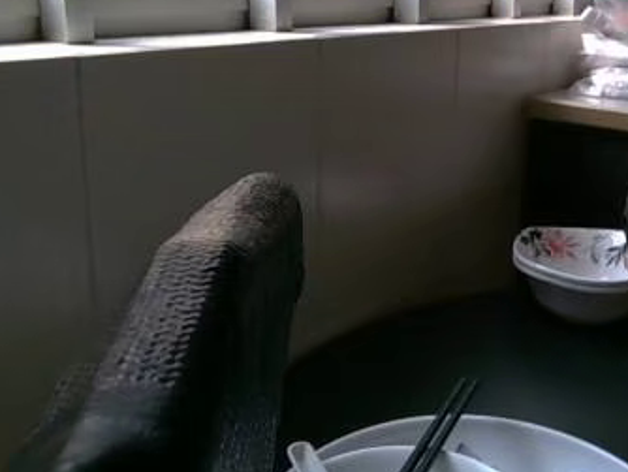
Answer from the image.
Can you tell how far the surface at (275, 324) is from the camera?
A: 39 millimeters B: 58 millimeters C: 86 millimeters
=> C
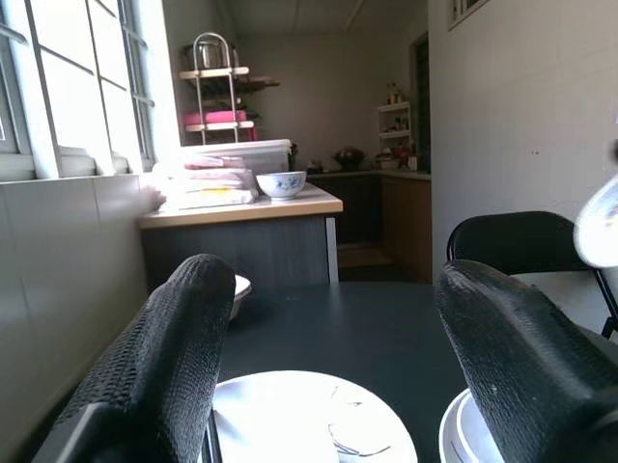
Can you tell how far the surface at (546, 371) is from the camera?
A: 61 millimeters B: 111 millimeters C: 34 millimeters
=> A
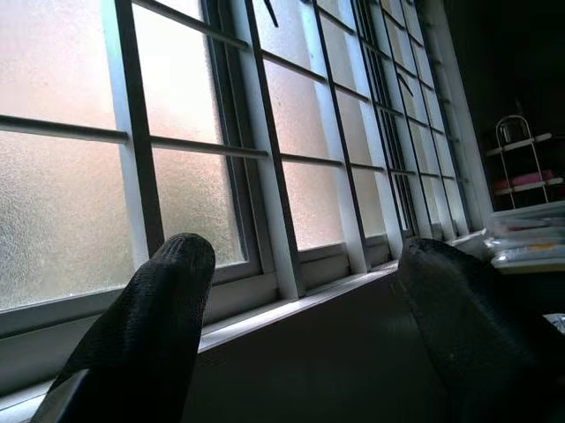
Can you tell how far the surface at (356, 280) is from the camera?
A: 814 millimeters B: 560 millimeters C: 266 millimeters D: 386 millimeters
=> B
